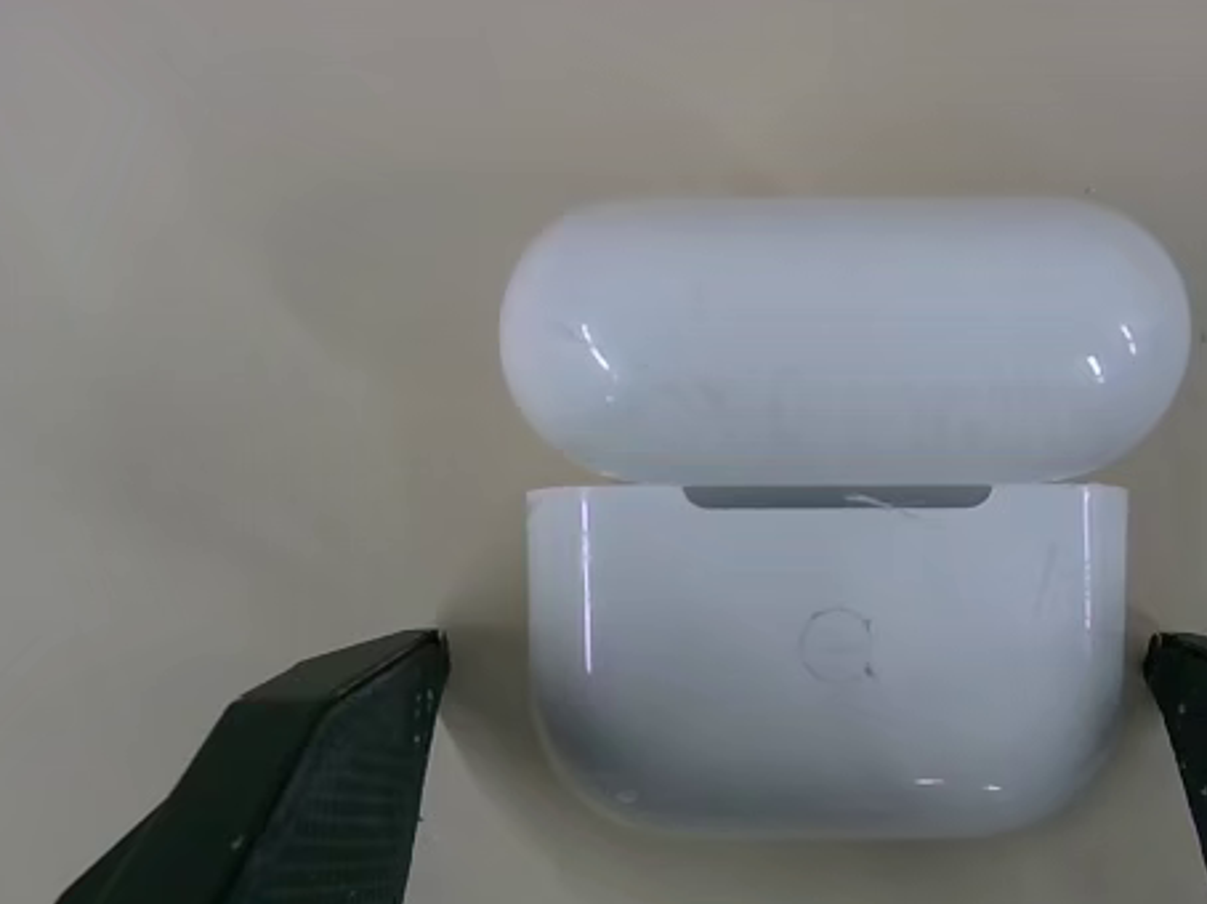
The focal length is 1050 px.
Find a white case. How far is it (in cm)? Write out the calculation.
Position in the image: (830, 671)
Edges: (529, 521), (1122, 516)
Size in pixels = sqrt((1122 - 529)**2 + (521 - 516)**2) = 593 px
Real size ~ 5.1 cm
Depth = focal length * real size / size in pixels = 1050 * 5.1 / 593 = 9.0 cm
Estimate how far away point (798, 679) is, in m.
0.086
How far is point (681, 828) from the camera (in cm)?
9.1
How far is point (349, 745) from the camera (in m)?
0.074
